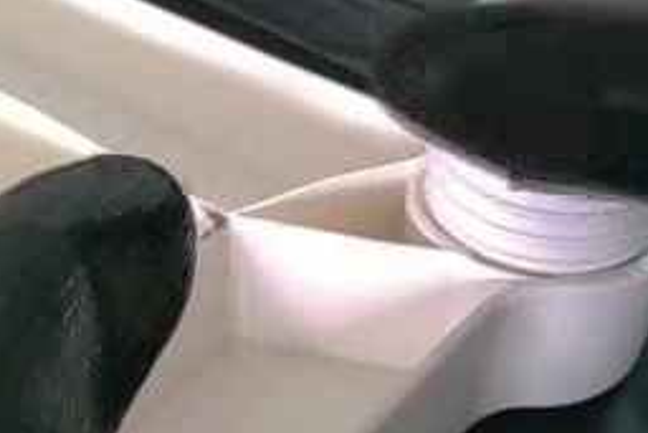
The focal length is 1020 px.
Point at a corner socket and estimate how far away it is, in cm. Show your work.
Location: (548, 257)
Edges: (407, 190), (644, 254)
Apparent size = √((644 - 407)² + (254 - 190)²) = 245 px
Actual size ≈ 4.5 cm
Distance = focal length × actual size / apparent size = 1020 × 4.5 / 245 = 18.7 cm
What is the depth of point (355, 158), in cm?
22.4
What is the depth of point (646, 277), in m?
0.189
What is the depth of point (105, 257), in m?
0.081
